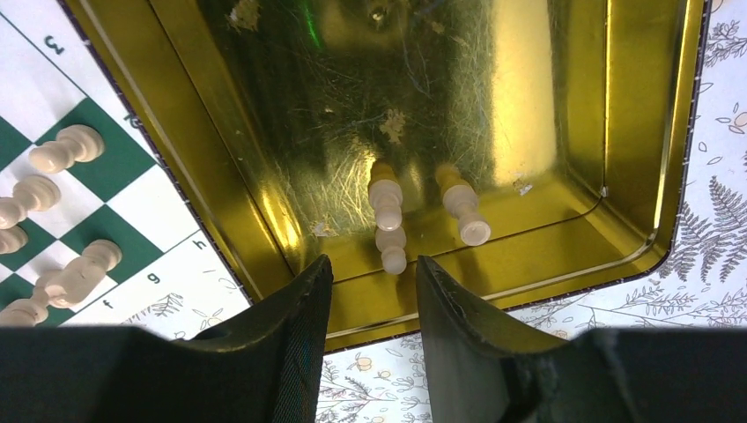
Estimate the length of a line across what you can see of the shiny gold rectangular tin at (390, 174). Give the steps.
Physical size ≈ 17.8 cm
Edges: (175, 174), (682, 174)
Apparent size = 682 - 175 = 507 px
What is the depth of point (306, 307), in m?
0.094
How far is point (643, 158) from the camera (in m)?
0.153
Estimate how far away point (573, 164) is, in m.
0.184
